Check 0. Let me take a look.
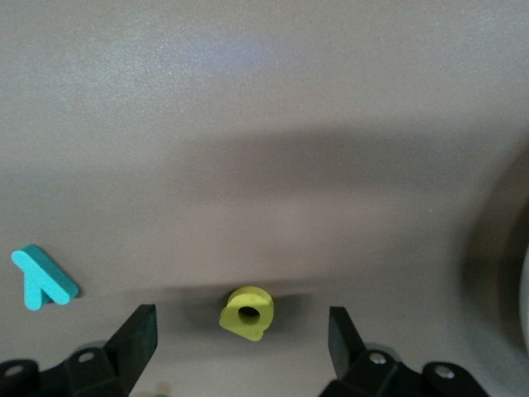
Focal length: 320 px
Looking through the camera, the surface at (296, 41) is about 0.14 m away.
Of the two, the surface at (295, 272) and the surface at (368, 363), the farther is the surface at (295, 272).
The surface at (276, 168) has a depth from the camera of 0.15 m.
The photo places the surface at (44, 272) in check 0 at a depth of 0.15 m.
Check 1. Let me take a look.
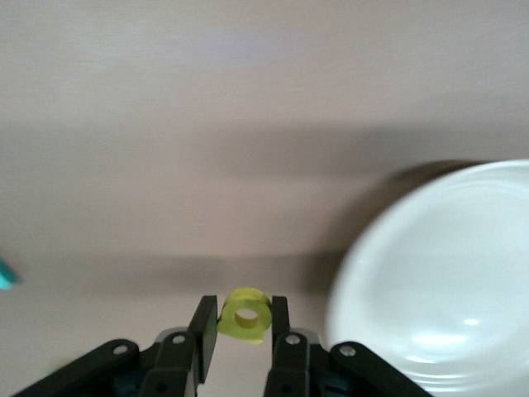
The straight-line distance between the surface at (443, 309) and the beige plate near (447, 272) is 0.03 m.
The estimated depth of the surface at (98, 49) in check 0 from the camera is 0.14 m.
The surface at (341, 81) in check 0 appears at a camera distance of 0.14 m.
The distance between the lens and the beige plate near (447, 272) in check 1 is 0.22 m.
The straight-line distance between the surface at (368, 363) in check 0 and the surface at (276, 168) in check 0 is 0.09 m.
